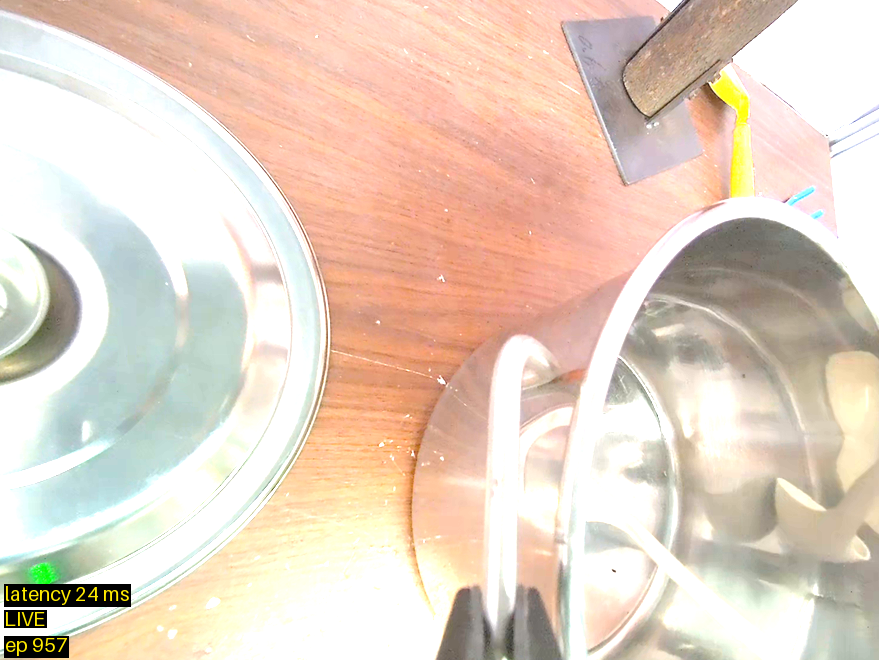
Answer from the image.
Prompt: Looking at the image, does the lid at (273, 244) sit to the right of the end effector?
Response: Nope.

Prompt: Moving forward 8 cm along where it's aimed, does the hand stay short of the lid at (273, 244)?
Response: Yep.

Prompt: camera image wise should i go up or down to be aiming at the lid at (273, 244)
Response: Up.

